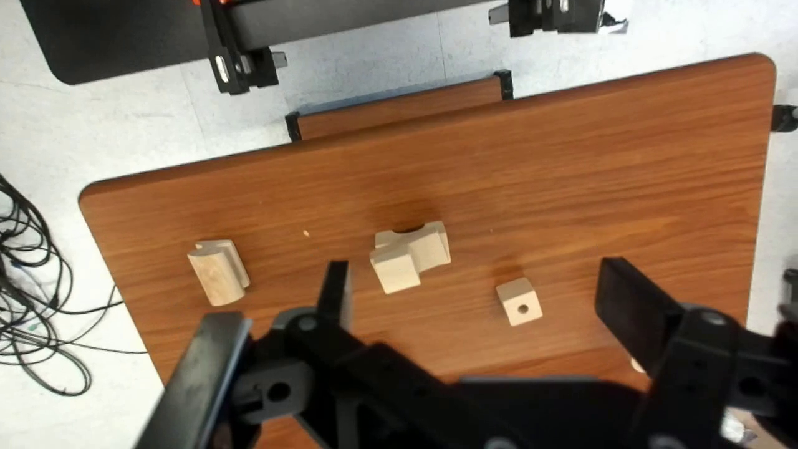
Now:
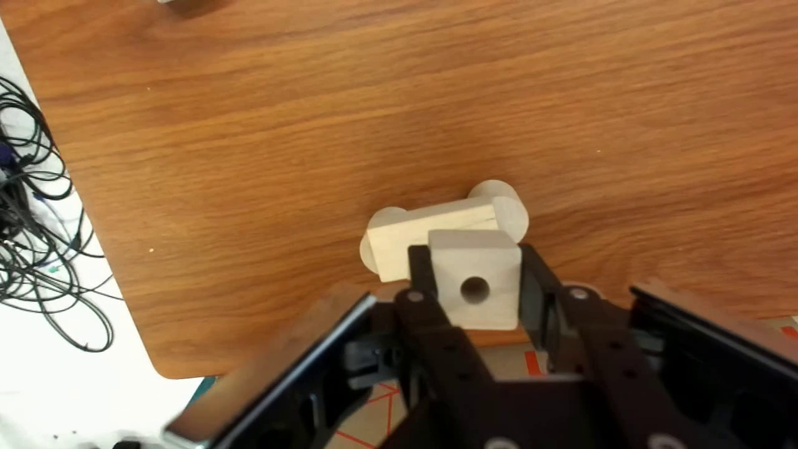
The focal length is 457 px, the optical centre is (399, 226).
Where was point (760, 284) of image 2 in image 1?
hidden
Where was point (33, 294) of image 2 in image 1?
[12, 349]
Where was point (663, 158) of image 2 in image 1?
[483, 354]
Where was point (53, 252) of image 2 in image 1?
[31, 311]
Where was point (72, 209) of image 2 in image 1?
[49, 274]
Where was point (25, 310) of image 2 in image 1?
[2, 363]
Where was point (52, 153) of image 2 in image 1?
[29, 227]
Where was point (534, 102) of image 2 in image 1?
[419, 332]
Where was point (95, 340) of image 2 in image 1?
[73, 385]
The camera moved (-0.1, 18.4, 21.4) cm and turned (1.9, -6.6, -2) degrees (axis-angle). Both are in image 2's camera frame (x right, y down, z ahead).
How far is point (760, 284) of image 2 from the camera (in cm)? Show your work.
Same point in image 1: hidden, so can't triangulate
Depth by eye ≈ 24.9 cm
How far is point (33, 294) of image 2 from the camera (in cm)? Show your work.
Same point in image 1: (12, 349)
Lens distortion: small
With the camera's turn undone = (12, 349) rotated by (-1.9, 6.6, 2) degrees = (88, 343)
Disparity in x = 88 - 33 = 55 px
Pixels from centre = 88 - 399 = -311 px
Depth = (focal length · move right - pixels from centre · move ahead) / disparity = (457 · (-0.1) - (-311) · 21.4) / 55 = (-45.7 - (-6655.4)) / 55 = 6609.7 / 55 = 120.2 cm
